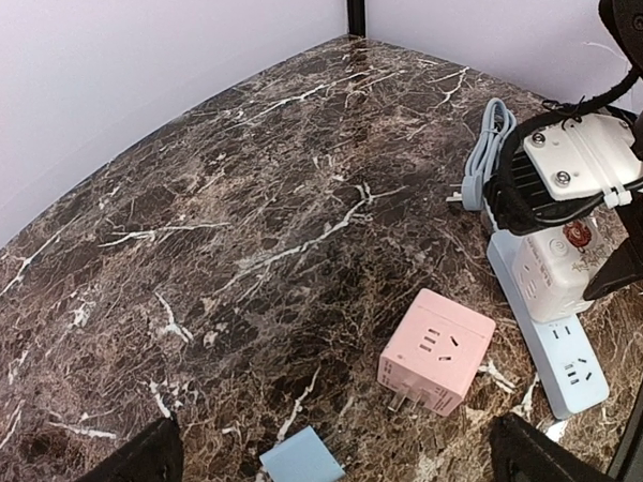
**Question:** If a printed copy of the photo were rotated by 180 degrees twice, where would the adapter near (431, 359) be, left or right?
**Answer:** right

**Question:** Hand placement for shoving the adapter away from the gripper: left or right side of it, from the camera's view?
**Answer:** left

